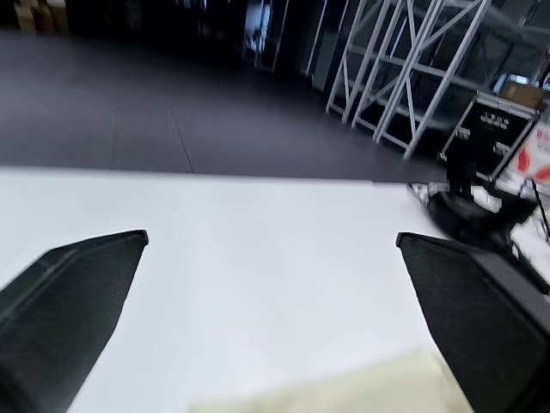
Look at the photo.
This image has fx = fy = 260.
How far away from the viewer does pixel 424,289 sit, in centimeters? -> 8.5
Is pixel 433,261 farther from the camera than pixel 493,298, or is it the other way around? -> pixel 433,261
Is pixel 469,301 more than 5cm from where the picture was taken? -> yes
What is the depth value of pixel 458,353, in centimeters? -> 6.7
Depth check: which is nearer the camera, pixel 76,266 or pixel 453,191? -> pixel 76,266
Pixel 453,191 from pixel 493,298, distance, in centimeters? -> 54.0
